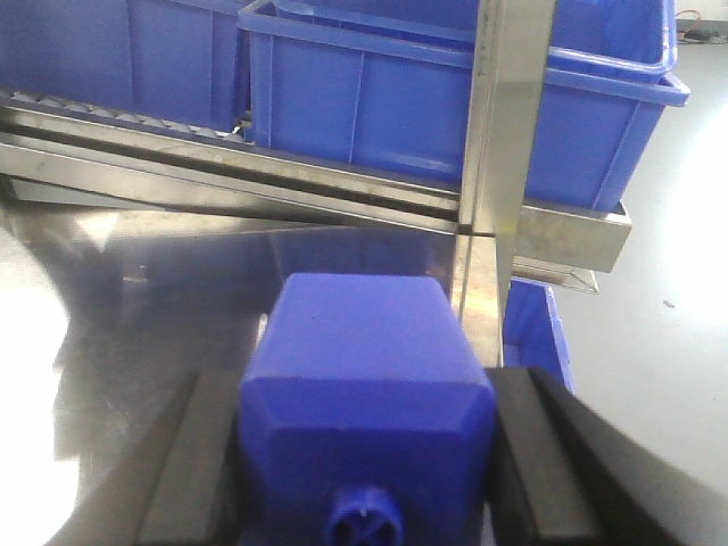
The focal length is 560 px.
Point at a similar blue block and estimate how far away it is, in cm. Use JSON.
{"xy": [367, 403], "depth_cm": 8.9}
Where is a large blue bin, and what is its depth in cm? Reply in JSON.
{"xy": [167, 59], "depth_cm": 68.9}
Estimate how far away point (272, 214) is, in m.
0.657
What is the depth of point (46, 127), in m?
0.670
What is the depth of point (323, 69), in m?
0.627
